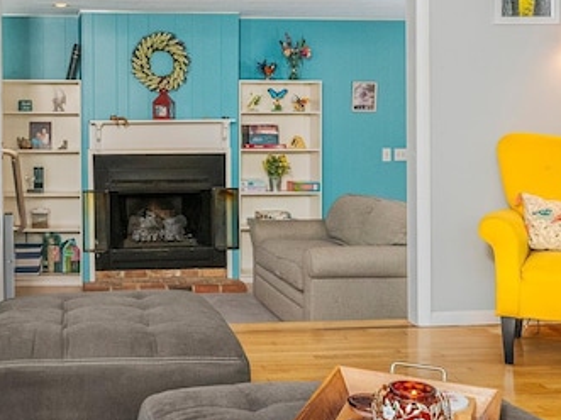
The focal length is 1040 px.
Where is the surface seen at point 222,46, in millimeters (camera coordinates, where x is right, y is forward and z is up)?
(-534, 9619, 1515)

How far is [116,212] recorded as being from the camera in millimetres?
9599

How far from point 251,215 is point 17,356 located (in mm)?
6975

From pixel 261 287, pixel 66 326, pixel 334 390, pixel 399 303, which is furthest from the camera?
pixel 261 287

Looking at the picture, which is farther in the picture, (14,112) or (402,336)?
(14,112)

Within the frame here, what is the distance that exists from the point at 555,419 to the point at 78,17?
7.12m

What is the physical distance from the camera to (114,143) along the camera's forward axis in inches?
371

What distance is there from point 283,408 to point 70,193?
7499 mm

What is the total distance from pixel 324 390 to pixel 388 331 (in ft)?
9.73

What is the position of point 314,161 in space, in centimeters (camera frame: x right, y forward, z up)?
(32, 989, 46)

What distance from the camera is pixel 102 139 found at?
9411 mm

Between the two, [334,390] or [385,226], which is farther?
[385,226]

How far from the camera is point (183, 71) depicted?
9.55 meters

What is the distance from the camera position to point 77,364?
291 cm

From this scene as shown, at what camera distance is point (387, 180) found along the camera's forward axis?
10068 mm

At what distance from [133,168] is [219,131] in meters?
0.86

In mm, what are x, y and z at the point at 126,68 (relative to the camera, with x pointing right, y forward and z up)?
(-1405, 9444, 1289)

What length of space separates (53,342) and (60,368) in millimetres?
146

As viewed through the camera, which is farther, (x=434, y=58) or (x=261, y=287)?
(x=261, y=287)

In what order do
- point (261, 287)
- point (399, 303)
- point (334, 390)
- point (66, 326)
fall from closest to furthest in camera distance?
point (334, 390) < point (66, 326) < point (399, 303) < point (261, 287)

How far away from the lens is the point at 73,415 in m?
2.88

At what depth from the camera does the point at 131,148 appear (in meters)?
9.46

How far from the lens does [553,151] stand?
5013 mm
